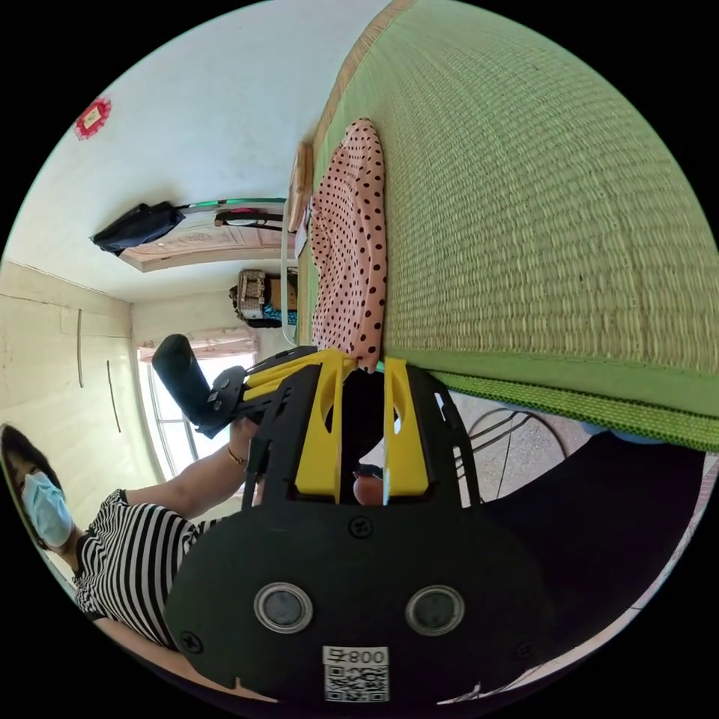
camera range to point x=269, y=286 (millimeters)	2289
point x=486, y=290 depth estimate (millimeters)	108
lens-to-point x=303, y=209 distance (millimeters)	785
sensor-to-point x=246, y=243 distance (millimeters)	1673
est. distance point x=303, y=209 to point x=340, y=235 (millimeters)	708
